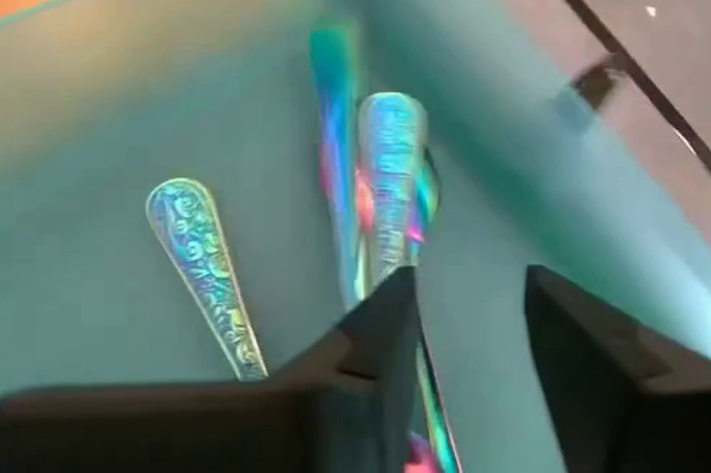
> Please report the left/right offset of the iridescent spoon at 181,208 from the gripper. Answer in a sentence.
Taken left-right from the claw, the iridescent spoon at 181,208 is located 9.0 cm to the left.
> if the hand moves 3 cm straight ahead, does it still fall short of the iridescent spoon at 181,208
Yep
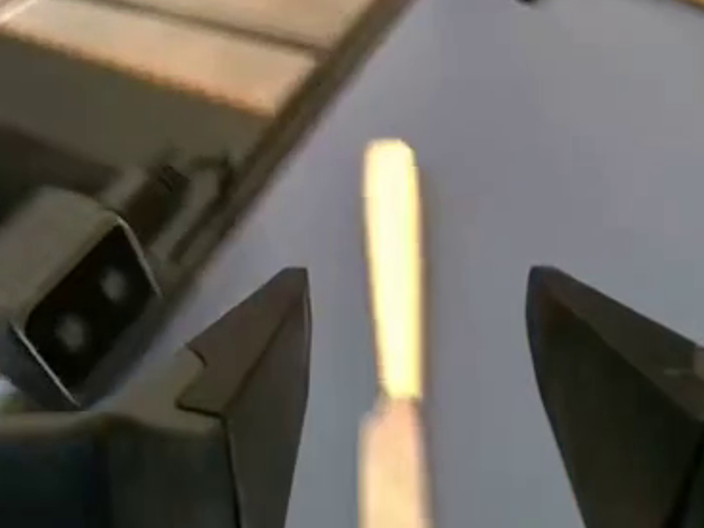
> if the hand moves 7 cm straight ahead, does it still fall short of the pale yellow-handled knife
Nope
